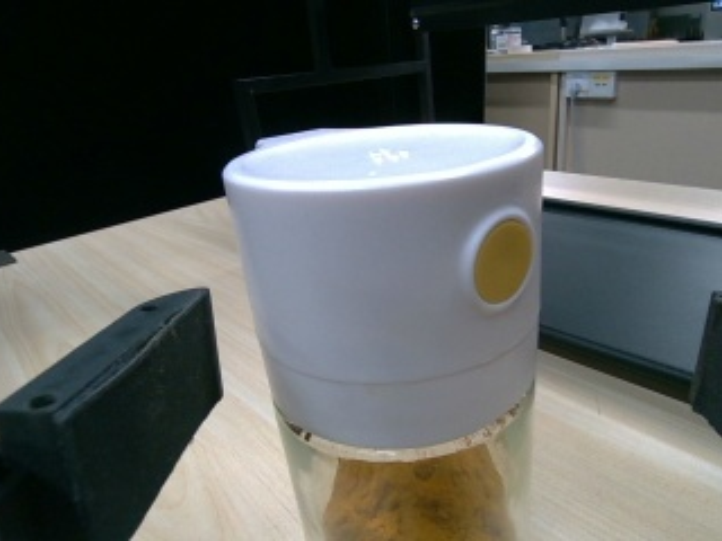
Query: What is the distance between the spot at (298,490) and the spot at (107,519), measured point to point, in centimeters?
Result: 5.1
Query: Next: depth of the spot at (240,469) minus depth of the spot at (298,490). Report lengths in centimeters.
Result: 10.5
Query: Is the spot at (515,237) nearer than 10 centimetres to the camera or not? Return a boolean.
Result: True
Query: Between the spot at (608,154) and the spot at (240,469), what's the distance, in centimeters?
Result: 171.7
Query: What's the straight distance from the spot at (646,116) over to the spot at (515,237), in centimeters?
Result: 172.0
